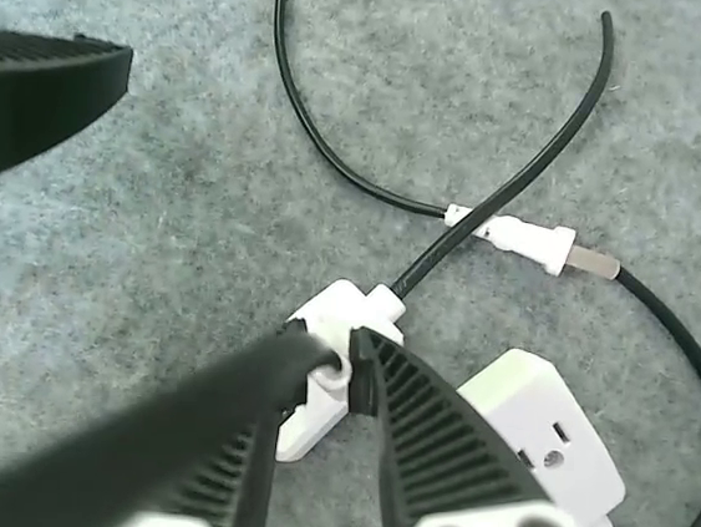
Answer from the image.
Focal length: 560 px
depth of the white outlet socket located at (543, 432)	15.0 cm
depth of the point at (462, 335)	17.7 cm
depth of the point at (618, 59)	18.5 cm
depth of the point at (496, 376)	15.9 cm
